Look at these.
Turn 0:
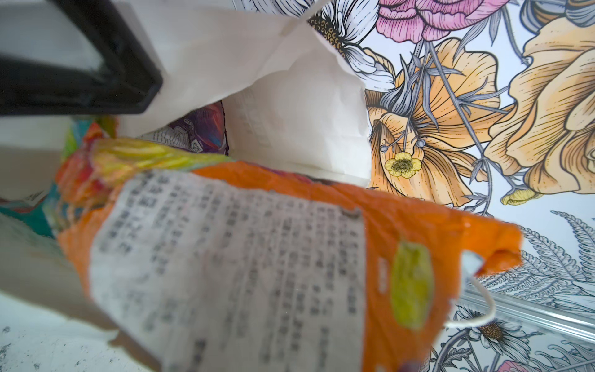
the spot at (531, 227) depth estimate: 368 millimeters
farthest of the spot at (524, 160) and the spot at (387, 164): the spot at (387, 164)
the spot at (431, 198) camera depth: 435 millimeters
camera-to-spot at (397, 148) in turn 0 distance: 409 millimeters
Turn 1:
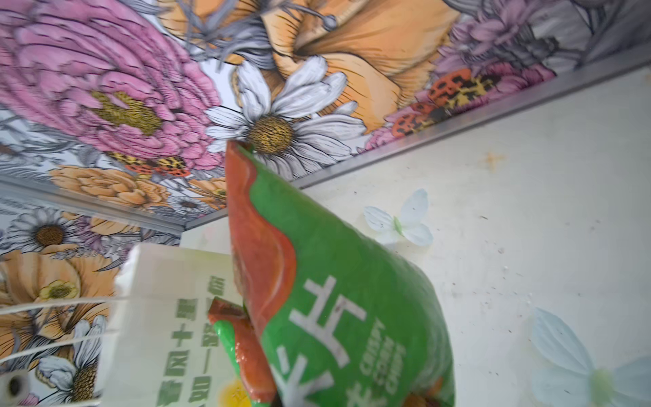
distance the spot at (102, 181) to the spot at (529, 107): 870 millimeters
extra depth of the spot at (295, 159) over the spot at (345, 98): 146 millimeters
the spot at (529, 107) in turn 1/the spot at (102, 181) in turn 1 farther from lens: the spot at (102, 181) in turn 1
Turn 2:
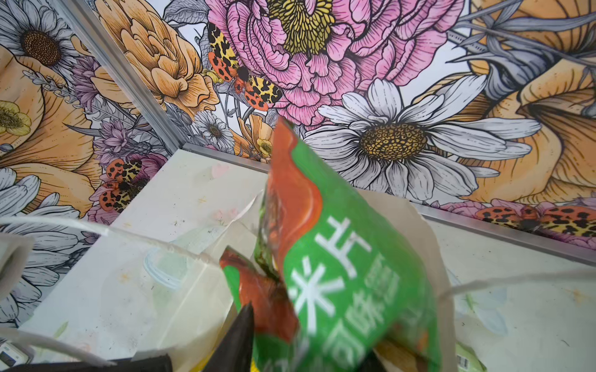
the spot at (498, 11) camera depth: 199 millimeters
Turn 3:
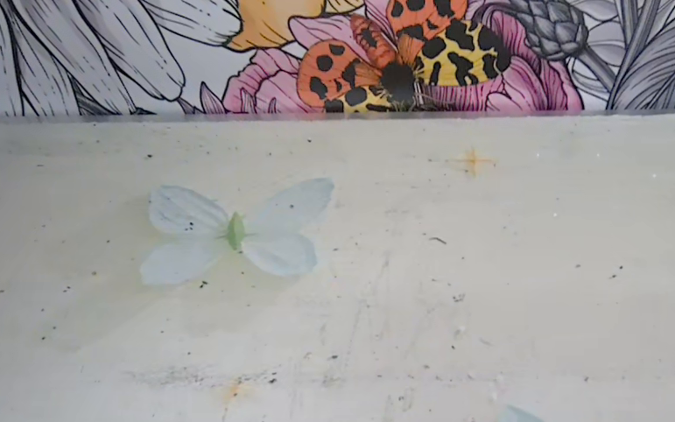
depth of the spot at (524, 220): 314 millimeters
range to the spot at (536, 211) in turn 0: 351 millimeters
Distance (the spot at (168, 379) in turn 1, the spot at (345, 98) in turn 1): 365 millimeters
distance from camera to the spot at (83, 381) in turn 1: 605 millimeters
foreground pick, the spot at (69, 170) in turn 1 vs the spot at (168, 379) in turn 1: the spot at (168, 379) in turn 1
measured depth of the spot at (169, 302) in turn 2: 404 millimeters
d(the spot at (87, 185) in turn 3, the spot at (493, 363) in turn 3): 267 millimeters
